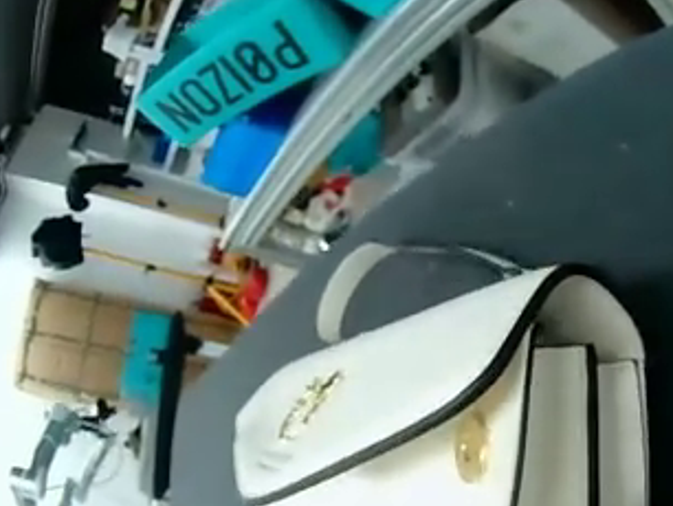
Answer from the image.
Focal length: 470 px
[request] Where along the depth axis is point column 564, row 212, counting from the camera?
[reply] 6.9 in
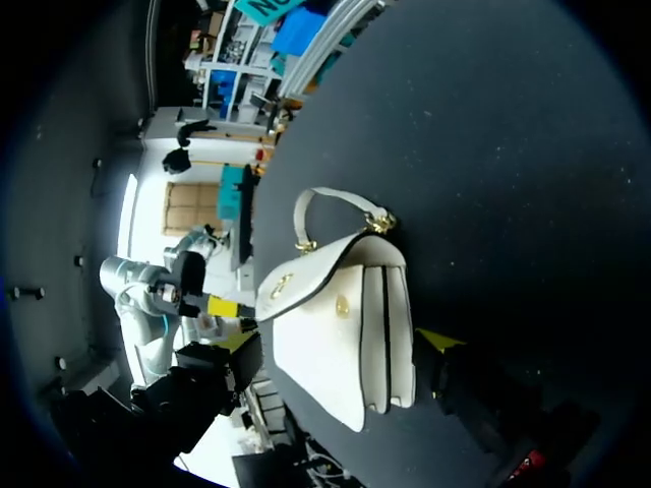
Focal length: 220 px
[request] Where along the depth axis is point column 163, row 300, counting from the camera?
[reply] 10.8 in
